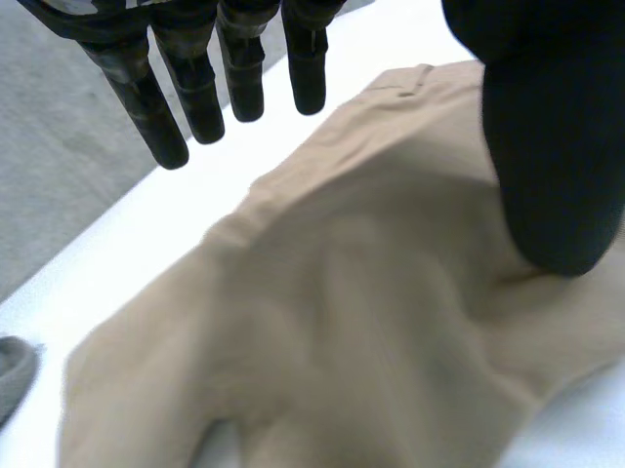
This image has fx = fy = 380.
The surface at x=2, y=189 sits 564 mm from the camera.
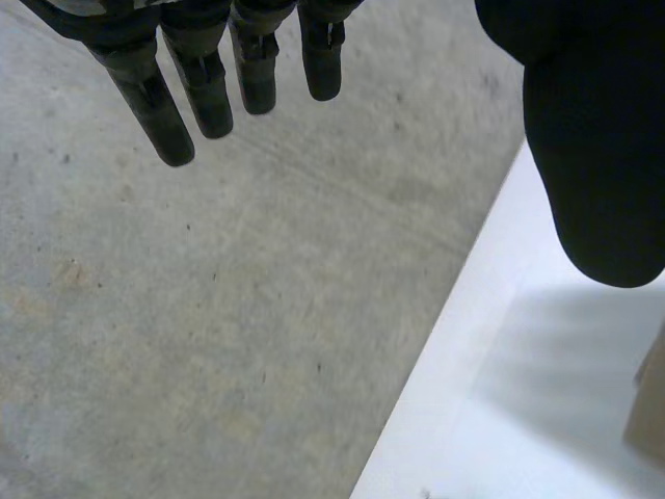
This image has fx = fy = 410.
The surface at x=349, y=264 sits 496 mm from the camera.
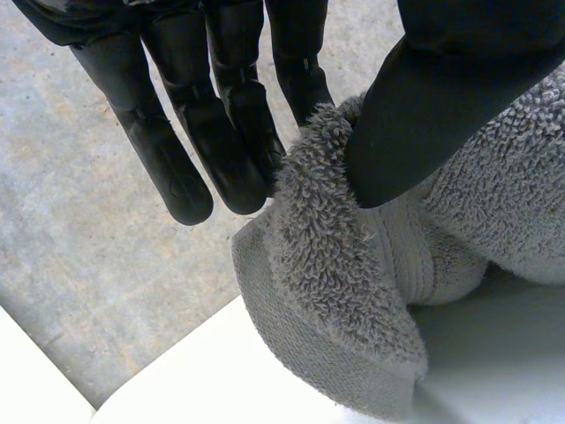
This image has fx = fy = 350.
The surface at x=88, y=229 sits 592 mm from the camera.
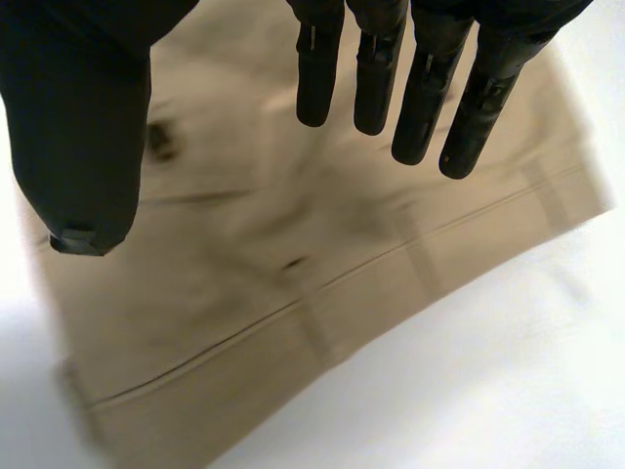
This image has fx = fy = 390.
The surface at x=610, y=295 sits 301 mm from the camera.
